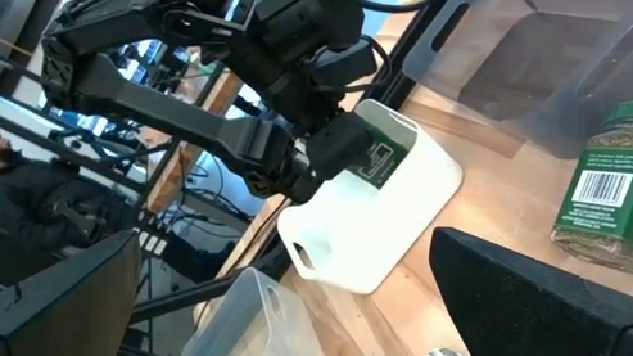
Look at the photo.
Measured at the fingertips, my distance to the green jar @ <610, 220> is 26.0 centimetres.
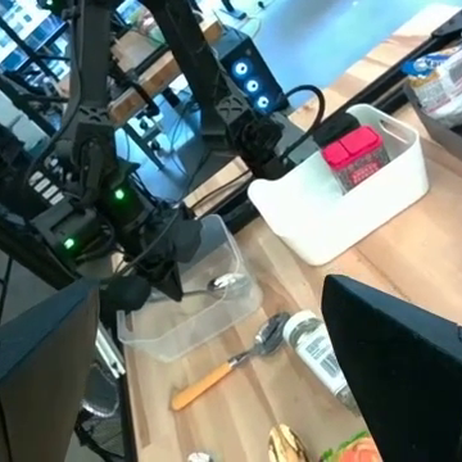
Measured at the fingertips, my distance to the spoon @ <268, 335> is 41.9 centimetres.
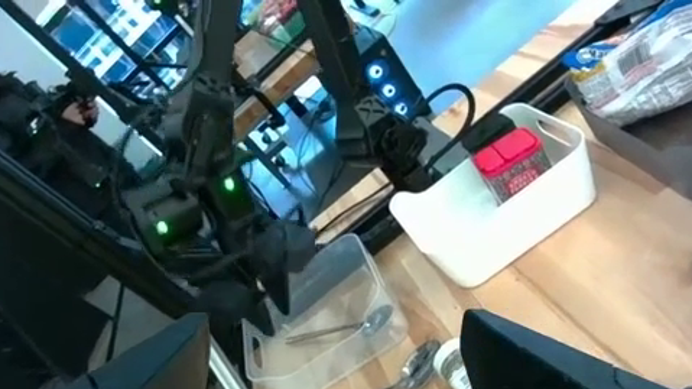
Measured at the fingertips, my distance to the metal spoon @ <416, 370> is 41.9 centimetres.
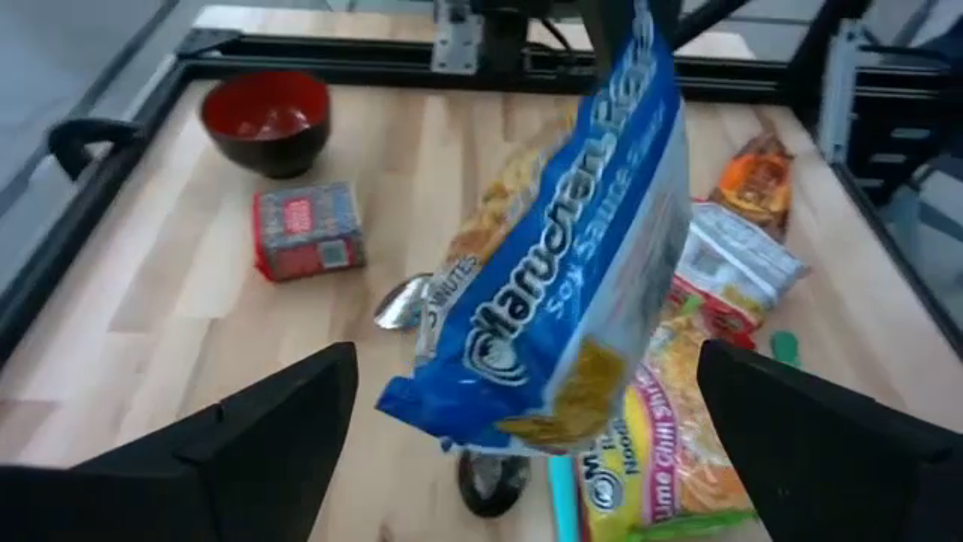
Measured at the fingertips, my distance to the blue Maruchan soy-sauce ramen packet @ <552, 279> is 2.1 centimetres.
